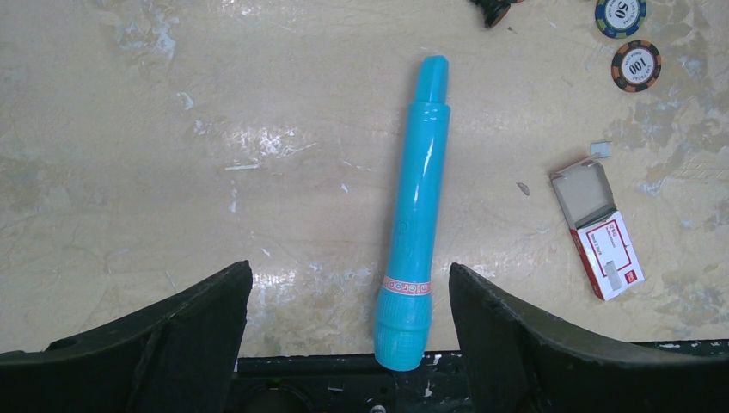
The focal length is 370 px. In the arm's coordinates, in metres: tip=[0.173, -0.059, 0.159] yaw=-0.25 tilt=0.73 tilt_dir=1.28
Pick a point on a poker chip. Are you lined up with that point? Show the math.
Poker chip: pixel (636, 60)
Going straight down, the gripper lands at: (350, 218)
Gap right in the picture ≈ 0.227 m
Gap up in the picture ≈ 0.128 m
Picture right, in the arm's axes = (cos(yaw), sin(yaw)) = (cos(-0.25), sin(-0.25)) = (0.969, -0.247)
Picture up, in the arm's axes = (-sin(yaw), cos(yaw)) = (0.247, 0.969)
Move = gap right × picture right + gap up × picture up = 0.227 × (0.969, -0.247) + 0.128 × (0.247, 0.969) = (0.252, 0.068) m
New position = tip + move = (0.173, -0.059) + (0.252, 0.068) = (0.425, 0.009) m
Distance to move = √(0.252² + 0.068²) = 0.261 m
Lined up (within 0.02 m)? 0.261 ≥ 0.02, so no
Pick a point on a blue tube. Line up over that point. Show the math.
Blue tube: pixel (403, 316)
Going straight down, the gripper lands at: (350, 218)
Gap right in the picture ≈ 0.039 m
Gap up in the picture ≈ -0.067 m
Picture right, in the arm's axes = (cos(yaw), sin(yaw)) = (cos(-0.25), sin(-0.25)) = (0.969, -0.247)
Picture up, in the arm's axes = (-sin(yaw), cos(yaw)) = (0.247, 0.969)
Move = gap right × picture right + gap up × picture up = 0.039 × (0.969, -0.247) + (-0.067) × (0.247, 0.969) = (0.021, -0.075) m
New position = tip + move = (0.173, -0.059) + (0.021, -0.075) = (0.194, -0.134) m
Distance to move = √(0.021² + (-0.075)²) = 0.078 m
Lined up to begin with (within 0.02 m)? 0.078 ≥ 0.02, so no
